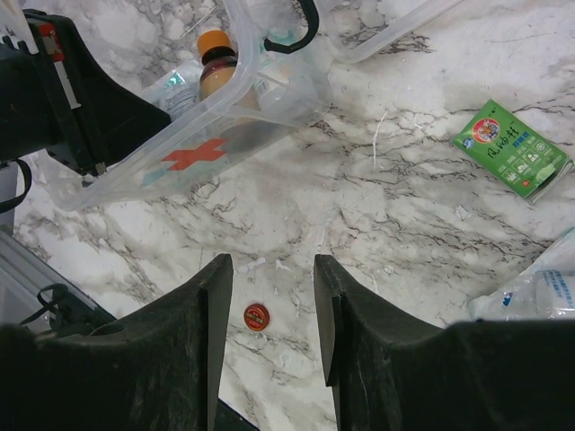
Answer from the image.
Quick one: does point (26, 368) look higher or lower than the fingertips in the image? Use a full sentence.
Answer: Point (26, 368) is lower in the image.
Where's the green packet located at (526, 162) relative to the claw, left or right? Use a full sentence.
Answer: In this image, the green packet located at (526, 162) sits on the gripper's right.
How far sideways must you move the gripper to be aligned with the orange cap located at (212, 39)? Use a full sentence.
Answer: The sideways correction needed to align the end effector with the orange cap located at (212, 39) is 5.4cm to the left.
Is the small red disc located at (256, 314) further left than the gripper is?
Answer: yep
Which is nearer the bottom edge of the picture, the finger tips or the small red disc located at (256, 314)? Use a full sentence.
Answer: The small red disc located at (256, 314) is nearer the bottom of the picture than the finger tips.
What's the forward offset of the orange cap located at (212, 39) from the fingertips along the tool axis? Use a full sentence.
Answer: For the fingertips to be even with the orange cap located at (212, 39), the arm must advance 22.2cm.
